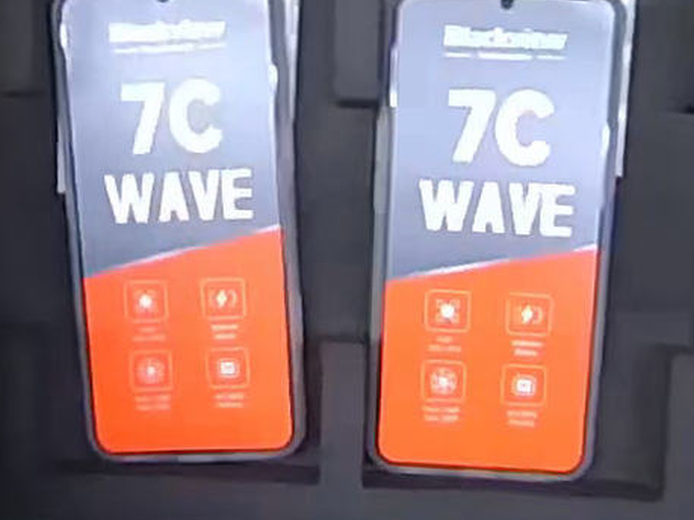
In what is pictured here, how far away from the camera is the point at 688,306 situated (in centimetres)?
34.6

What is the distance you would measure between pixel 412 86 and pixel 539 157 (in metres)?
0.05

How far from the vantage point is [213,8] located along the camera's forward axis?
34.0cm

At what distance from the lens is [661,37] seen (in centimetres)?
34.1

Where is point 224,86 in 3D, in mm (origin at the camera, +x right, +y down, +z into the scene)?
(-41, -58, 340)

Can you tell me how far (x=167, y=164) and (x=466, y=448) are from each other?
14.3 cm

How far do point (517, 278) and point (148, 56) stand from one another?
14.5 cm

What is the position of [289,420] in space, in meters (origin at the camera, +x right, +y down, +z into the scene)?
(-0.020, 0.057, 0.349)

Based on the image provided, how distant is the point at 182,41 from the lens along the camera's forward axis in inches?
13.41

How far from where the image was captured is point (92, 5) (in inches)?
13.38

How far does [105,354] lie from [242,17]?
125mm

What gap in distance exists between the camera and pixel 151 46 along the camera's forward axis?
0.34 m

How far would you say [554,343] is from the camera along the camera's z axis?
343mm

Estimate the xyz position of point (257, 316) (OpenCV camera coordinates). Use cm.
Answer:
(-3.1, 2.0, 34.7)

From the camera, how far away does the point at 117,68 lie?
342 millimetres

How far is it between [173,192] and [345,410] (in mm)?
95

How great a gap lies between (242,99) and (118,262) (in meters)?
0.07

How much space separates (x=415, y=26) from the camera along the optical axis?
0.34 metres
